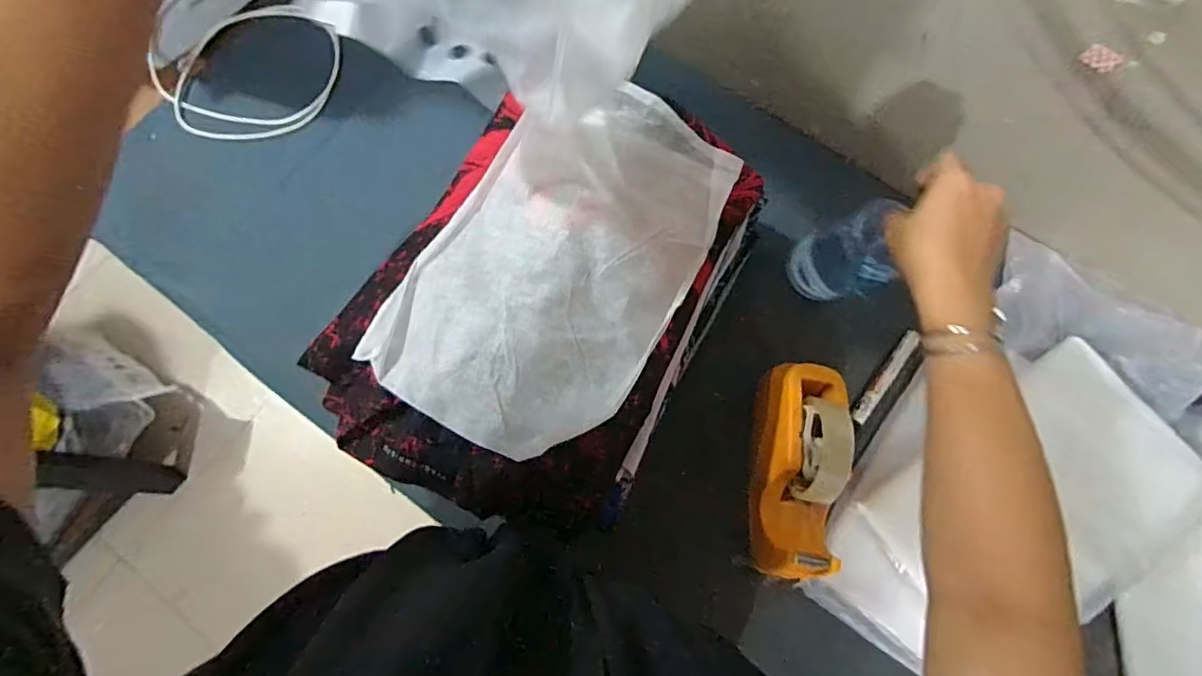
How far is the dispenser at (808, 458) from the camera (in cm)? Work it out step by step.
Edge pixels: (810, 362), (794, 581)
True size: about 20.0 cm
Size in the image = sqrt((810 - 794)^2 + (581 - 362)^2) = 220 px
Focal length: about 580 px
Depth = focal length * true size / size in the image = 580 * 20.0 / 220 = 52.7 cm
